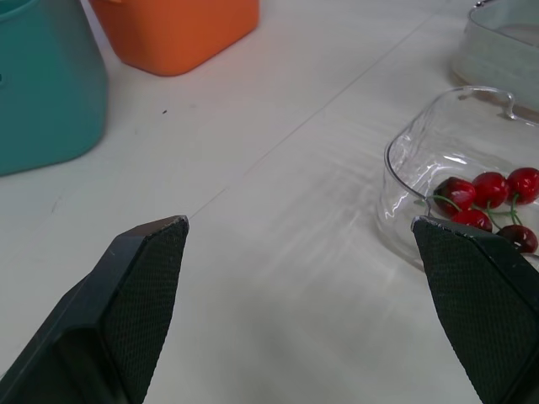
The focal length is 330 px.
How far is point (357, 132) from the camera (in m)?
0.362
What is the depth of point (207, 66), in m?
0.475
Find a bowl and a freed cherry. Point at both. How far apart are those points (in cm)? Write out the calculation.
Bowl: pixel (461, 149), depth ≈ 32.0 cm
Freed cherry: pixel (491, 185), depth ≈ 27.1 cm
Offset across the image ≈ 3.8 cm
Depth offset = 32.0 − 27.1 = 4.9 cm
Distance = √(offset across the image² + depth offset²) = √(3.8² + 4.9²) = 6.2 cm
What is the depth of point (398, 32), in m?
0.511
